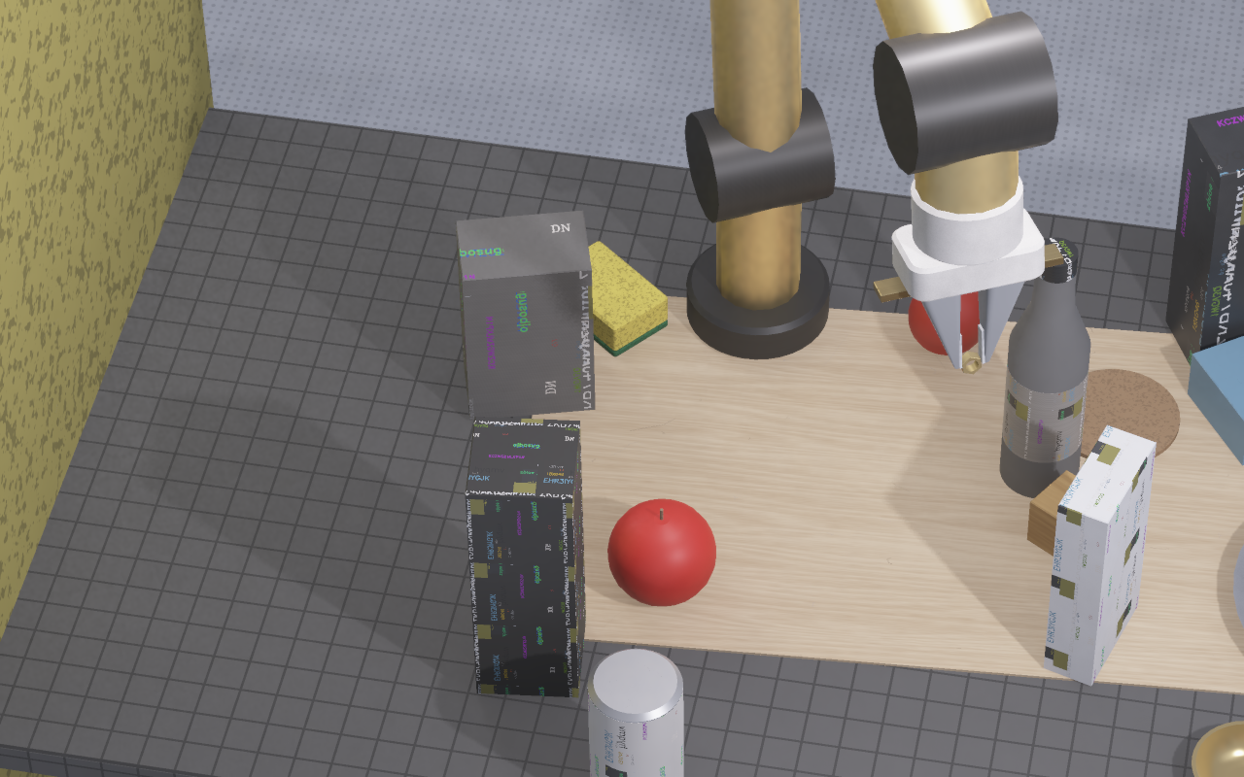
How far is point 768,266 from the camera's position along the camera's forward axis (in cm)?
330.0

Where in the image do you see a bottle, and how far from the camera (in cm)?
(1046, 382), 314.9 cm

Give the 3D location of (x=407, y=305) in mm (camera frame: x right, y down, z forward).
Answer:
(-169, -66, 3395)

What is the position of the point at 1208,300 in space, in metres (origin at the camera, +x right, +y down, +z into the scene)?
(0.445, -0.067, 3.263)

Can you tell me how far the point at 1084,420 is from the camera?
3.291 metres

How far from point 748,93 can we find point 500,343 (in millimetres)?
269

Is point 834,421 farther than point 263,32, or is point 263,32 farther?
point 263,32

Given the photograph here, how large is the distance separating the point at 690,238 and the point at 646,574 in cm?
41.0

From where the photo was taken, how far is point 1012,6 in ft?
16.058

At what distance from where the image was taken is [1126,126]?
475.3cm

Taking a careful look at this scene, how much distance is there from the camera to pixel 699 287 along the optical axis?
335.2cm

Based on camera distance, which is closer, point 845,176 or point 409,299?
point 409,299

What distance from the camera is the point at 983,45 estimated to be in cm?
266.2

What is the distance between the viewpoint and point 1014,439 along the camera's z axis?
10.527ft

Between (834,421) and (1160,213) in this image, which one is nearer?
(834,421)

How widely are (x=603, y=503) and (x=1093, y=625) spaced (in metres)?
0.401

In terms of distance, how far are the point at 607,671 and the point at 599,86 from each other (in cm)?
191.3

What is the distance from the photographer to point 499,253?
321.3 centimetres
